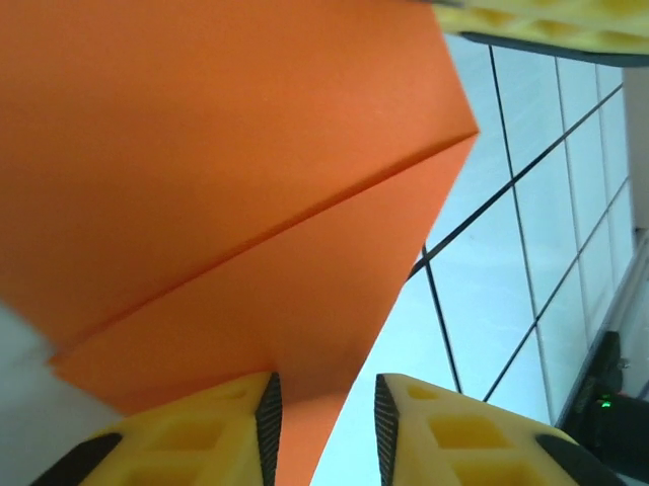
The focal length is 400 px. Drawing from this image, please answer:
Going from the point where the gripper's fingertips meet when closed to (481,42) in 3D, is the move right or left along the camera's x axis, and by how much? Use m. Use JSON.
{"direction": "right", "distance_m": 0.032}

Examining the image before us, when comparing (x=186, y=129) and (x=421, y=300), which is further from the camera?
(x=421, y=300)

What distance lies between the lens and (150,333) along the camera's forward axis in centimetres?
8.6

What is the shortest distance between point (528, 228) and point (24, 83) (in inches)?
10.40

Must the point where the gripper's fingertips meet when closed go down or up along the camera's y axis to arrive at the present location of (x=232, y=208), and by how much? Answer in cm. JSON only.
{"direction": "up", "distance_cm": 4.2}

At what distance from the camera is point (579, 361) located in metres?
0.342

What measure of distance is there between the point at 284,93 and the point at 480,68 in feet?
0.567

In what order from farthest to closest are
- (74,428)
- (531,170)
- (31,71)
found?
1. (531,170)
2. (74,428)
3. (31,71)

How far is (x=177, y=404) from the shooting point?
74 mm

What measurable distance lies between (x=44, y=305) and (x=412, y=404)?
0.076 metres

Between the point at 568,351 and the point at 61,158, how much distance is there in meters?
0.362

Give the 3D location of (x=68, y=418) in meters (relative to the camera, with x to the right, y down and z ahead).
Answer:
(-0.056, 0.038, 0.088)

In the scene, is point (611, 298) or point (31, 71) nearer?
point (31, 71)

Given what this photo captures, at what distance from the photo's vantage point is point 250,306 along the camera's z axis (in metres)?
0.087

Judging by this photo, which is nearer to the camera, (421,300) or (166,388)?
(166,388)

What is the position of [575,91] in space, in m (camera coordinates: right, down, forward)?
(0.198, -0.121, 0.311)

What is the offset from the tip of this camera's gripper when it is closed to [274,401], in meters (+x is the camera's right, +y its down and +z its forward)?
(-0.012, -0.001, -0.008)

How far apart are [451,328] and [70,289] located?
6.52 inches

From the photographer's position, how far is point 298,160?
77mm

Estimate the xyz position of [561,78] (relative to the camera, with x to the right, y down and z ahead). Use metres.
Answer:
(0.174, -0.122, 0.289)

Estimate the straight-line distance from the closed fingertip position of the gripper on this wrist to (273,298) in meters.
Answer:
0.027

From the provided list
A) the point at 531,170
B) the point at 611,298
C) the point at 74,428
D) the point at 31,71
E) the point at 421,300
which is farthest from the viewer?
the point at 611,298

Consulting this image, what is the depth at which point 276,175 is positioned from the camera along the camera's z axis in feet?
0.256

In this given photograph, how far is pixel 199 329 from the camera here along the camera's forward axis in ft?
0.286

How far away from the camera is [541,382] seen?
0.923 ft

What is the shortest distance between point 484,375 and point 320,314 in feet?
0.558

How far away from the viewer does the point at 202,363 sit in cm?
9.2
